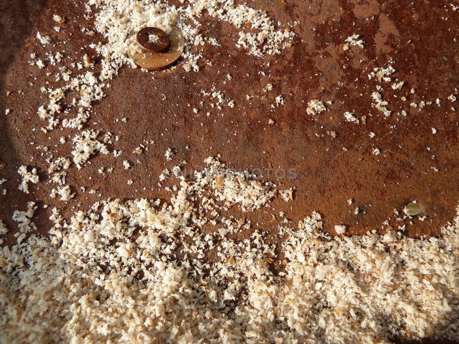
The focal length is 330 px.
### How far away from the viewer does the rusty screw sit, in m? Leave out the unit.
0.15

### What's the range from the camera to the surface at [237, 20], in m? Leave out the unit.
0.15

### Checking: how far is the rusty screw at [153, 40] from the surface at [455, 28], in m? Leave out the unit.
0.14

